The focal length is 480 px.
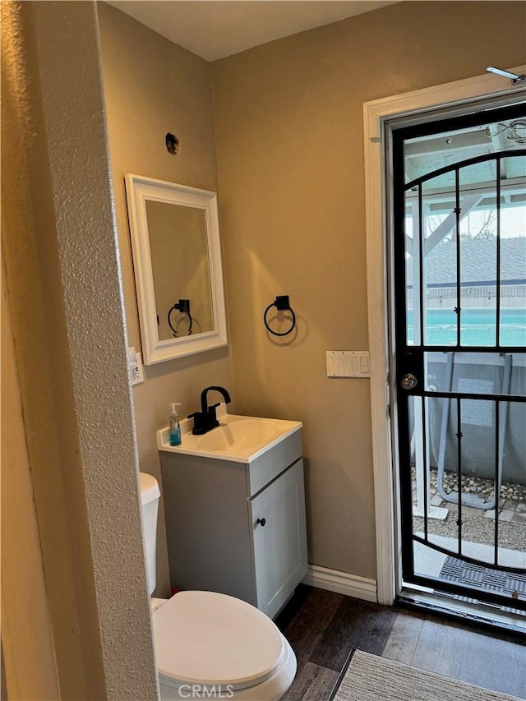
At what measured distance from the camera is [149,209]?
1947 mm

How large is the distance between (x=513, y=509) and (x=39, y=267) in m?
2.17

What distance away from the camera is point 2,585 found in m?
0.63

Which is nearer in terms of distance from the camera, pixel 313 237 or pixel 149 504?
pixel 149 504

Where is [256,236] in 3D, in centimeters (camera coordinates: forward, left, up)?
(231, 3, 55)

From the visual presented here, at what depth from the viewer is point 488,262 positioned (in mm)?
1967

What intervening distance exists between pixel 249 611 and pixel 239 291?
1.42 m

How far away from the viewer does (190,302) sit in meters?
2.19

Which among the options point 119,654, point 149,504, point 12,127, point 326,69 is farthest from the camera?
point 326,69

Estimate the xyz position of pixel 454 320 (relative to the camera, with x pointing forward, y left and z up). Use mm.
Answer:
(2049, -815, 126)

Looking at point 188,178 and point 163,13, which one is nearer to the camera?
point 163,13

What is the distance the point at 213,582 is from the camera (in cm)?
200

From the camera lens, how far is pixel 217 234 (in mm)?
2311

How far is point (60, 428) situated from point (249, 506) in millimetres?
1350

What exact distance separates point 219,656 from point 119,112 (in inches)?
74.2

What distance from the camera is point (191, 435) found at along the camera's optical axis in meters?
2.12

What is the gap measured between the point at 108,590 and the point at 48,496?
169mm

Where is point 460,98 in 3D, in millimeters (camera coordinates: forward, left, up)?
(1809, -744, 950)

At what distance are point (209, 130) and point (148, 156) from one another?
475mm

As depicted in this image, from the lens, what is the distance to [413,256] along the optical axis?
2.11 metres

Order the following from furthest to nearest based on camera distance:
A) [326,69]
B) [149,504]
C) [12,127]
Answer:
[326,69]
[149,504]
[12,127]

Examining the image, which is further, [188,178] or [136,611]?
[188,178]

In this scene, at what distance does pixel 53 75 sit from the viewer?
0.61 m
